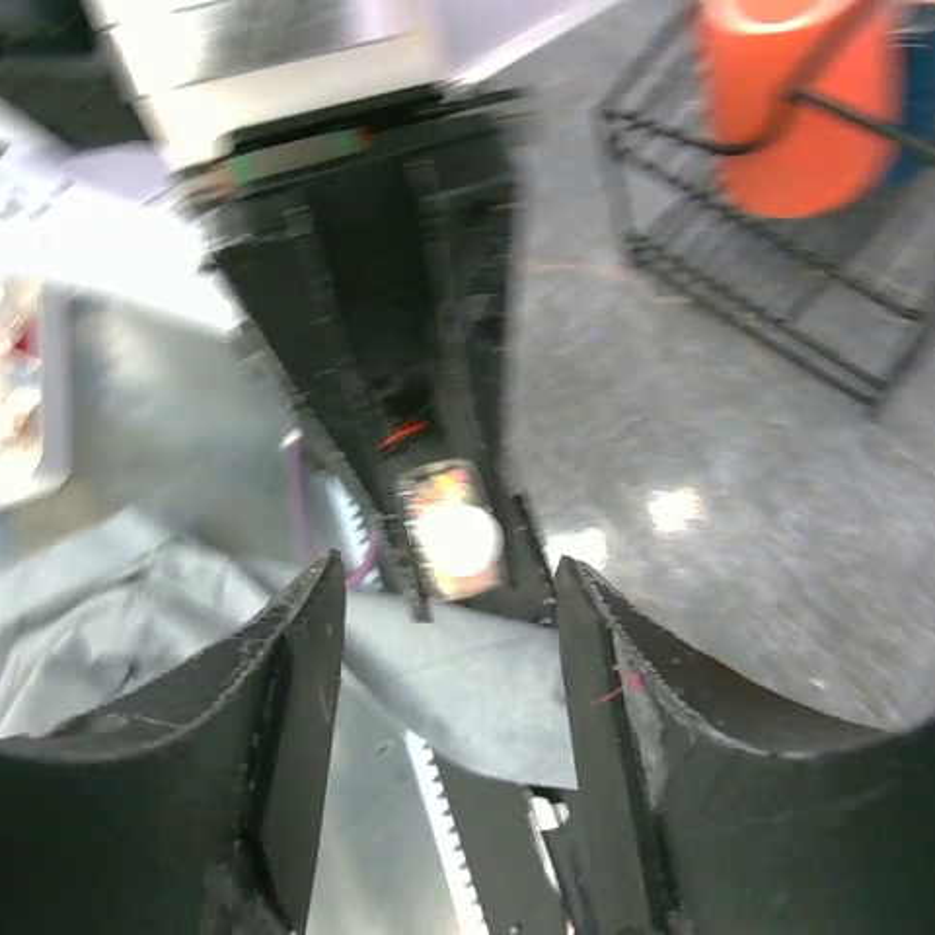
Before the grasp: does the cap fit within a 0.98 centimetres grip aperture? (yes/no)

no

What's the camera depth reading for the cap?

roughly 19.3 centimetres

